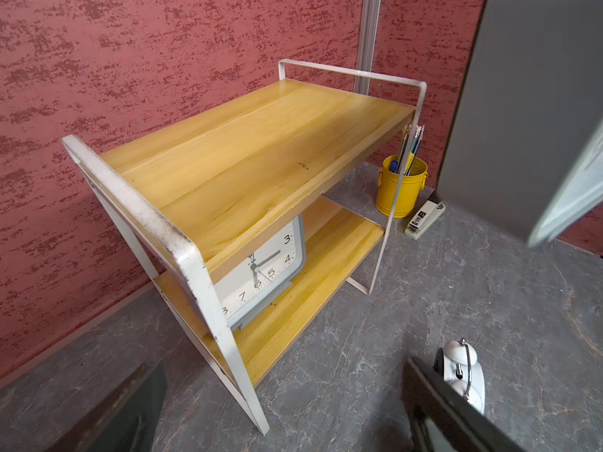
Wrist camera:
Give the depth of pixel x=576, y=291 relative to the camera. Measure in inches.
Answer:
about 21.0 inches
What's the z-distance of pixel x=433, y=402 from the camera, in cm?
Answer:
about 7.8 centimetres
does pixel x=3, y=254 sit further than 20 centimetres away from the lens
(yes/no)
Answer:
yes
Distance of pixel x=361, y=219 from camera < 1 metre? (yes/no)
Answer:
yes
